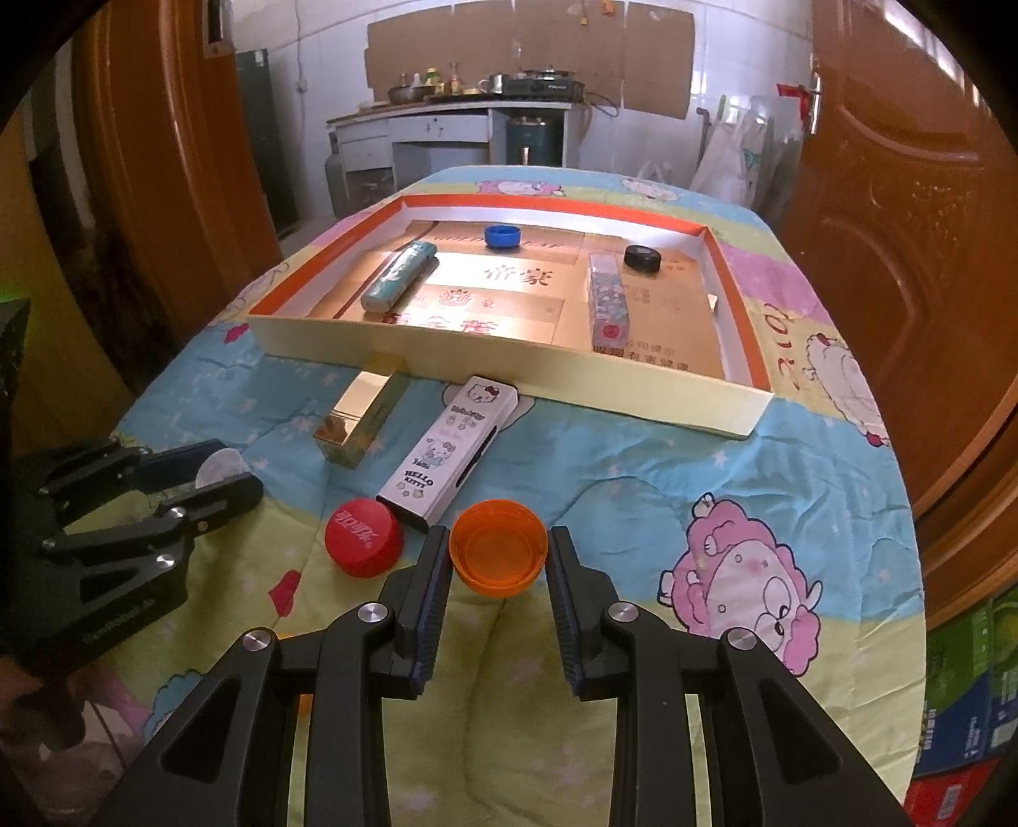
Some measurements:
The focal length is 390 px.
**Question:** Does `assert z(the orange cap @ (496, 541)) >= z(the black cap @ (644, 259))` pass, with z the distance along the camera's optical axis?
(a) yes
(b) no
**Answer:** b

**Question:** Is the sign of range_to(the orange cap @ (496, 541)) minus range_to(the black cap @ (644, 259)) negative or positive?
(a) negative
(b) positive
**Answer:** a

